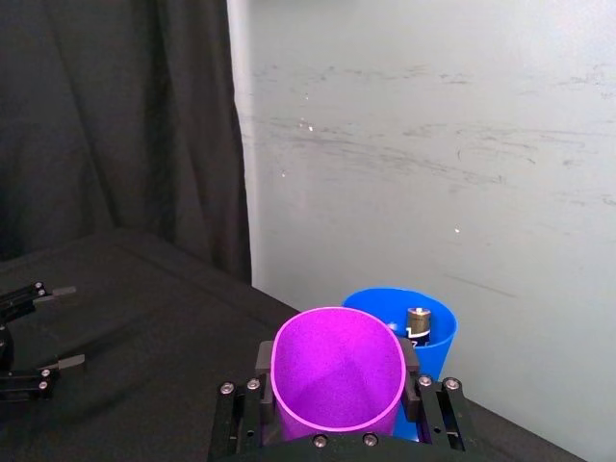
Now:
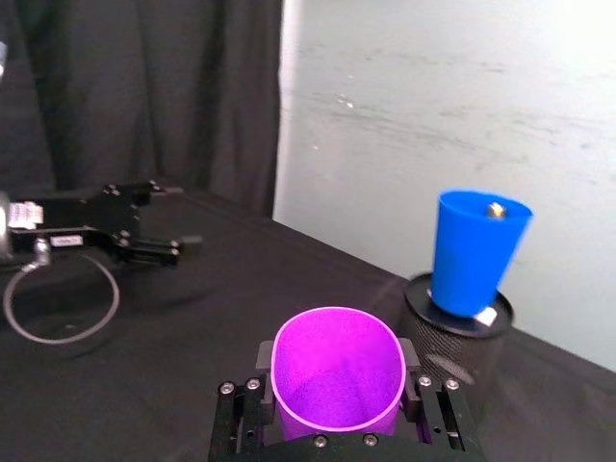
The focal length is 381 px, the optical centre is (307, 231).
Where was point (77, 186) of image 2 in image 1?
[24, 249]
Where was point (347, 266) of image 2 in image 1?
hidden
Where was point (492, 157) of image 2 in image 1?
[465, 178]
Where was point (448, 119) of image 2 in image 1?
[413, 139]
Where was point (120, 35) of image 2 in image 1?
[46, 86]
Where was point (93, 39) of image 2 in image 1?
[15, 96]
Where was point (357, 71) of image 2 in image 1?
[313, 92]
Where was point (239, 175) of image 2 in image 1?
[206, 212]
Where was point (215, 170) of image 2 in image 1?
[179, 210]
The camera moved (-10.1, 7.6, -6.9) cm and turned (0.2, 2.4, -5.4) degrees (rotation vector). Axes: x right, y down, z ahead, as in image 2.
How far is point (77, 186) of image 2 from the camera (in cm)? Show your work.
In image 1: (24, 249)
Lens distortion: small
With the camera's turn undone = (24, 249) rotated by (-0.2, -2.4, 5.4) degrees = (-2, 223)
Shift in x = -2 - 77 = -79 px
Pixels from centre = -2 - 307 = -309 px
Depth = (focal length * move right - pixels from centre * move ahead) / shift = (381 * (-10.1) - (-309) * (-6.9)) / (-79) = (-3848.1 - 2132.1) / (-79) = -5980.2 / (-79) = 75.7 cm
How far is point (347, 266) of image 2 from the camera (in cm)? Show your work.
In image 1: hidden, so can't triangulate
Depth by eye ~ 54.8 cm
